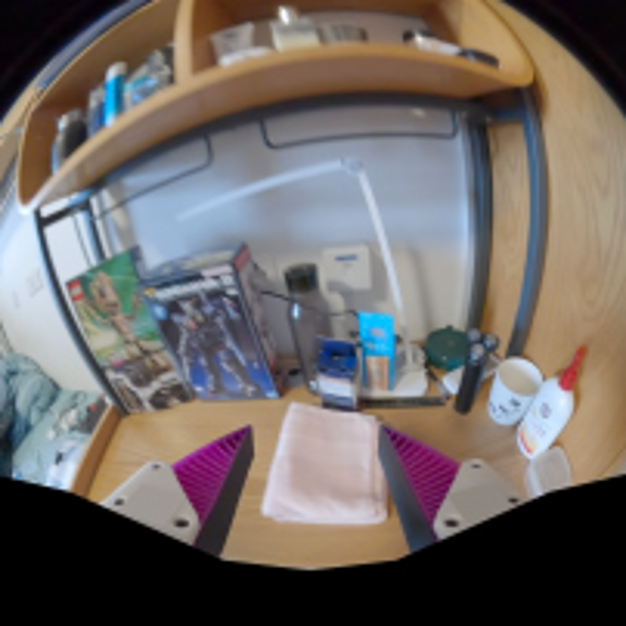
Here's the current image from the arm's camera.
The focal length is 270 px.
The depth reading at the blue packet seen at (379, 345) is 43.2 cm.
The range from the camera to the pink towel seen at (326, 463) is 35.5 cm.
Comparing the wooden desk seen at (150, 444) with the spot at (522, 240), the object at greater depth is the wooden desk seen at (150, 444).
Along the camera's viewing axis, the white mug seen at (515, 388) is 35.5 cm out.
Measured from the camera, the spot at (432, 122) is 39.3 cm away.
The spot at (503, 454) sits 31.6 cm from the camera.
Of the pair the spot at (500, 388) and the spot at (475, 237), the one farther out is the spot at (475, 237).
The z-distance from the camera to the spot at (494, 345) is 33.6 cm.
